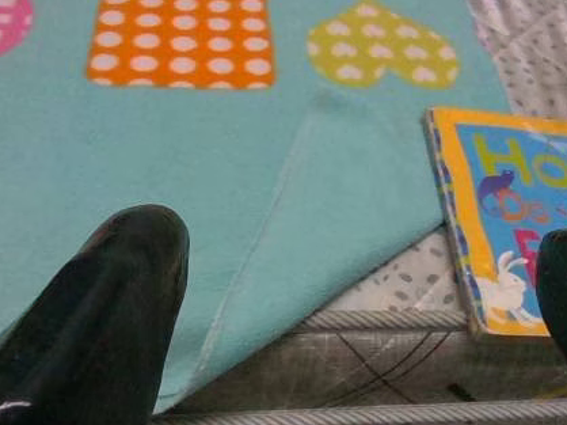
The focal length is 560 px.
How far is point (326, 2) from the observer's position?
48.1cm

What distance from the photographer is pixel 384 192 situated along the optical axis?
34.7cm

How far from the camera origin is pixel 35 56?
405 millimetres

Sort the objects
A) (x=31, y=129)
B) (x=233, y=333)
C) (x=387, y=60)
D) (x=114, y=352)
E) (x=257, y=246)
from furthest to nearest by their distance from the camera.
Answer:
(x=387, y=60)
(x=31, y=129)
(x=257, y=246)
(x=233, y=333)
(x=114, y=352)

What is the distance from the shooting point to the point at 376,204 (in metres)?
0.341

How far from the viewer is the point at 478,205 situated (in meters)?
0.340

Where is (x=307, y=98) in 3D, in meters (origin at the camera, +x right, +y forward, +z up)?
(0.018, 0.400, 0.083)

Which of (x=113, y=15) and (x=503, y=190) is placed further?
(x=113, y=15)

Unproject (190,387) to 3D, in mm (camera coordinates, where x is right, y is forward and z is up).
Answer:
(-44, 270, -84)

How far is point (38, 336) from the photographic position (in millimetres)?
64

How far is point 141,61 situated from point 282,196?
6.30 inches

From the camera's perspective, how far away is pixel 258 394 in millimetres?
307

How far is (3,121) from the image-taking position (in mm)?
363

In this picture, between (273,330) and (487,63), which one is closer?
(273,330)

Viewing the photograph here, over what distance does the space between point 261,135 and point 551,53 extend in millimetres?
283

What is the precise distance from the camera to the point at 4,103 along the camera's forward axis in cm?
37.3

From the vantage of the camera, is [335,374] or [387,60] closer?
[335,374]

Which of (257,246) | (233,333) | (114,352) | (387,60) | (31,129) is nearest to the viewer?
(114,352)

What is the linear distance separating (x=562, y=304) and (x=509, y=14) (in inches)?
19.14

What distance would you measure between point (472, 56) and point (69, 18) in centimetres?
32.2

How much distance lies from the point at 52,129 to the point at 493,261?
0.936 feet

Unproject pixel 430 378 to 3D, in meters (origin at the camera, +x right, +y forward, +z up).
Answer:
(0.085, 0.311, -0.095)

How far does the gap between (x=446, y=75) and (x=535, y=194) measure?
131 millimetres
